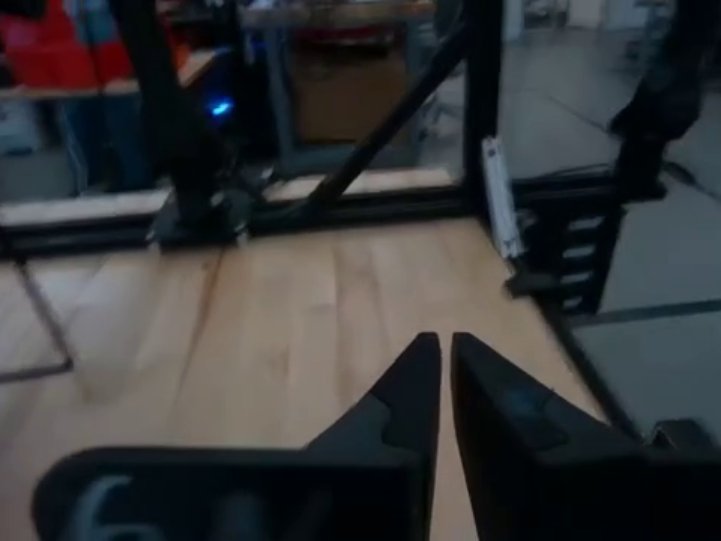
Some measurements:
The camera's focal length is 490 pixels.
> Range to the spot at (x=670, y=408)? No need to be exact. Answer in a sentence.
From the viewpoint of this photo, the spot at (x=670, y=408) is 139 cm away.
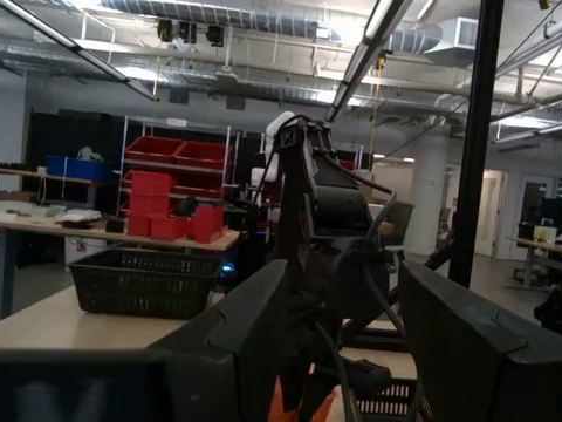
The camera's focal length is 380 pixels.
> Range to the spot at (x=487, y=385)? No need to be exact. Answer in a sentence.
From the viewpoint of this photo, the spot at (x=487, y=385) is 6 cm away.
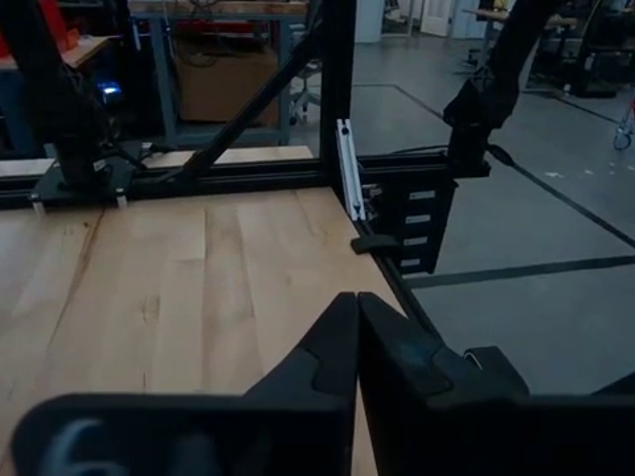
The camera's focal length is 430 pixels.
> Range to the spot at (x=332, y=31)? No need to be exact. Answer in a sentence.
From the viewpoint of this photo, the spot at (x=332, y=31) is 59 cm away.
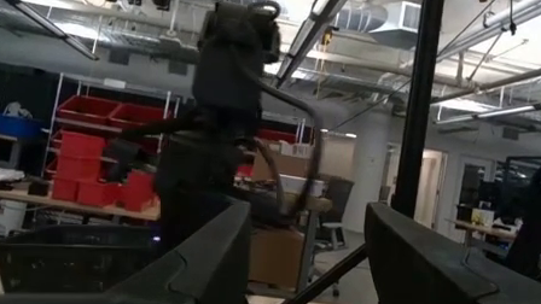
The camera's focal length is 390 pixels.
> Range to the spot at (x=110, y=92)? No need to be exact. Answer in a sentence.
From the viewpoint of this photo, the spot at (x=110, y=92) is 497 cm away.
